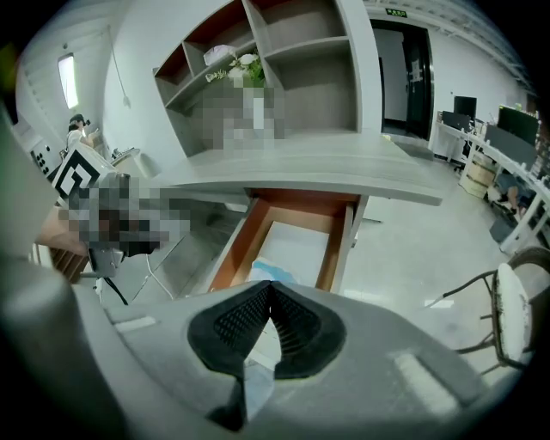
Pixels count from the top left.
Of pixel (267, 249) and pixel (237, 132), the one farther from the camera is pixel (237, 132).
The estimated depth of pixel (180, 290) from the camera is seven hundred fifty-one millimetres.
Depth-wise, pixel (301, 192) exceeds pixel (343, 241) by sixty-six millimetres.
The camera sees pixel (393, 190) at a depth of one hundred millimetres.
